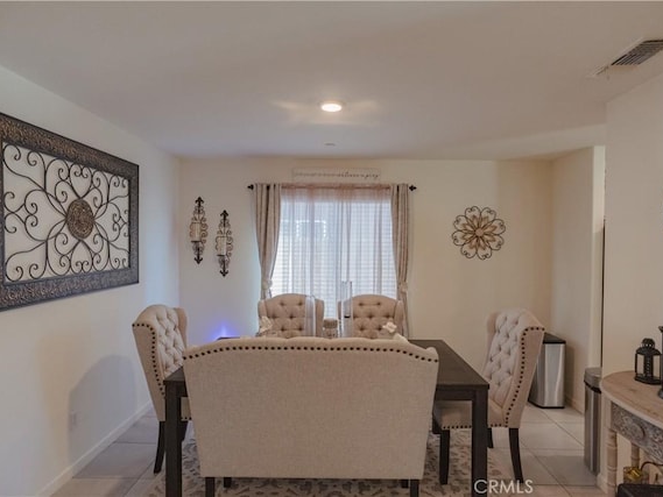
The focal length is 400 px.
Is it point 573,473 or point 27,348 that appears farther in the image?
point 573,473

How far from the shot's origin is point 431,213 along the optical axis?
441 centimetres

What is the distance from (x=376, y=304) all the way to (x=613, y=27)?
2.50m

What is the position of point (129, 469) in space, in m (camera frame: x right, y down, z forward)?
(-1.38, 1.52, 2.74)

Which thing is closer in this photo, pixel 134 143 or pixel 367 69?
pixel 367 69

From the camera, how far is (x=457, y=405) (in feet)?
8.19

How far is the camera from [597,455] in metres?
2.69

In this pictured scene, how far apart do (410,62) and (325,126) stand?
1.17 metres

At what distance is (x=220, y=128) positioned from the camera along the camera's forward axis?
316cm

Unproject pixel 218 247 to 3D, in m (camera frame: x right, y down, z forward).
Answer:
(-1.23, -0.01, 4.33)

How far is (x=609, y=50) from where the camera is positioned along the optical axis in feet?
6.11

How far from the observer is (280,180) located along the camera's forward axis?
14.4 ft

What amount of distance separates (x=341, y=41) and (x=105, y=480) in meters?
3.00

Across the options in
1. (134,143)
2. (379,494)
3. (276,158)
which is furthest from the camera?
(276,158)

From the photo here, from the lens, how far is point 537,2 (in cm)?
151

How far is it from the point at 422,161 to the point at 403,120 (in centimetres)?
153

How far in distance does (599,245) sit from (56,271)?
169 inches

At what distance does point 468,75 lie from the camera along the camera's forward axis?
215cm

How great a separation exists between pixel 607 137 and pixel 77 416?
3944 millimetres

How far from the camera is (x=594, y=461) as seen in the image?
2.70 m

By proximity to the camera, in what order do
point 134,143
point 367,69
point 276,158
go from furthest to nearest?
point 276,158, point 134,143, point 367,69

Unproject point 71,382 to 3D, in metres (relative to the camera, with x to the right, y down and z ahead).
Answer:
(-1.72, 0.89, 2.63)

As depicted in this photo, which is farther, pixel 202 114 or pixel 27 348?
pixel 202 114
